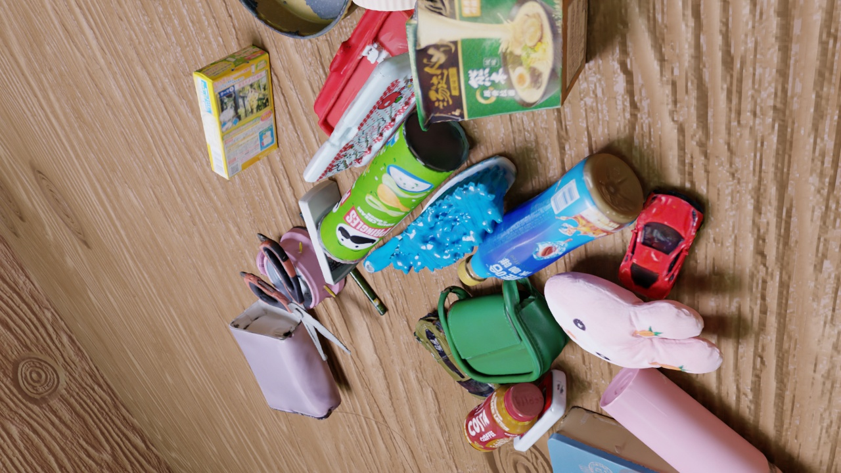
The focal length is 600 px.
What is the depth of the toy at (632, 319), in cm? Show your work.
Opposite edges: (546, 301), (722, 356)
Real size parallel to the image plane ≈ 16.7 cm
Size in the image = sqrt((722 - 546)^2 + (356 - 301)^2) = 184 px
Distance = focal length * real size / size in the image = 600 * 16.7 / 184 = 54.5 cm
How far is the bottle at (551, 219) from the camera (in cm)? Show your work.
Opposite edges: (462, 282), (635, 174)
Real size parallel to the image plane ≈ 19.0 cm
Size in the image = sqrt((635 - 462)^2 + (282 - 174)^2) = 204 px
Distance = focal length * real size / size in the image = 600 * 19.0 / 204 = 55.9 cm
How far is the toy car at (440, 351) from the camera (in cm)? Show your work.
Opposite edges: (420, 318), (487, 396)
Real size parallel to the image plane ≈ 13.2 cm
Size in the image = sqrt((487 - 420)^2 + (396 - 318)^2) = 103 px
Distance = focal length * real size / size in the image = 600 * 13.2 / 103 = 76.9 cm
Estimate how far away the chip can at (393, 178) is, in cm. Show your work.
Opposite edges: (326, 254), (458, 122)
Real size parallel to the image plane ≈ 20.2 cm
Size in the image = sqrt((458 - 326)^2 + (254 - 122)^2) = 187 px
Distance = focal length * real size / size in the image = 600 * 20.2 / 187 = 64.8 cm
